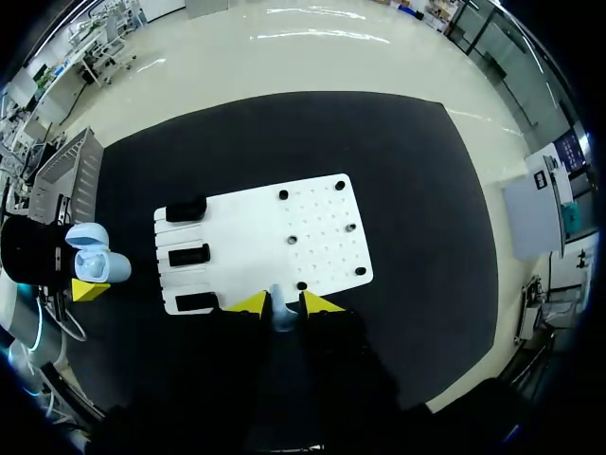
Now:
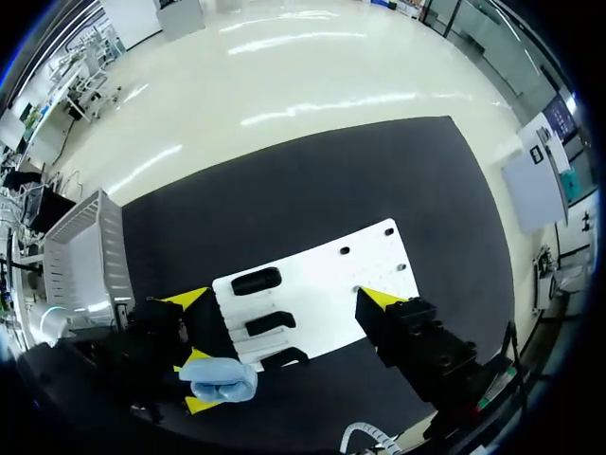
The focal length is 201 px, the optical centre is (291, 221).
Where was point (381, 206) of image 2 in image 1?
[338, 162]
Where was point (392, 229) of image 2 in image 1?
[343, 183]
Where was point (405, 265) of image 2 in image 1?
[356, 226]
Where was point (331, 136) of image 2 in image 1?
[300, 96]
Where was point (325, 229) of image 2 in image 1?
[269, 173]
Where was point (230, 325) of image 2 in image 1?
[160, 256]
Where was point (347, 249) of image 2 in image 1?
[286, 194]
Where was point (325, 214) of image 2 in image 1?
[273, 160]
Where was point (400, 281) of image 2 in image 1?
[348, 243]
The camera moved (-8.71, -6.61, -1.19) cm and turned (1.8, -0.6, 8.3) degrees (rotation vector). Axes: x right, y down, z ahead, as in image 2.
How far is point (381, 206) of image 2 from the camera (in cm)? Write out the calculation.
Same point in image 1: (338, 162)
Lens distortion: too large to triangulate
Depth by eye: about 30.6 cm
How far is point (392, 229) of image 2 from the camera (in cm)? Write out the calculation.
Same point in image 1: (343, 183)
Lens distortion: too large to triangulate
Depth by eye: about 28.6 cm
